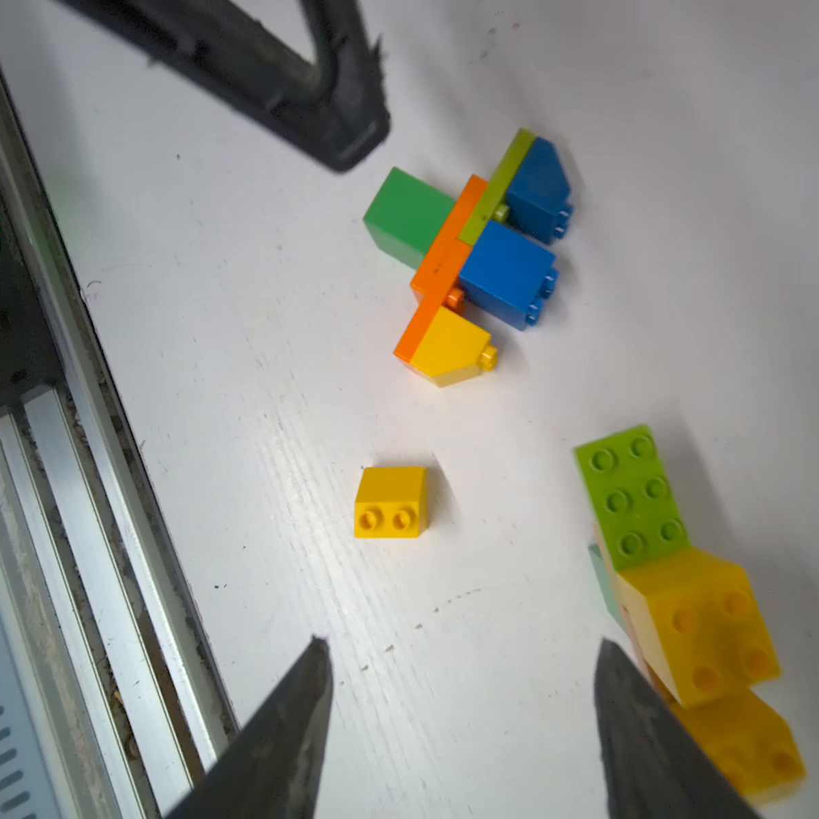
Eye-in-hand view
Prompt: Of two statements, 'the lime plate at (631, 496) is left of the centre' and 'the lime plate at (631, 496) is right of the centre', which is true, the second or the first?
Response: the second

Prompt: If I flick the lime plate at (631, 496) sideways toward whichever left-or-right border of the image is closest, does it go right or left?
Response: right

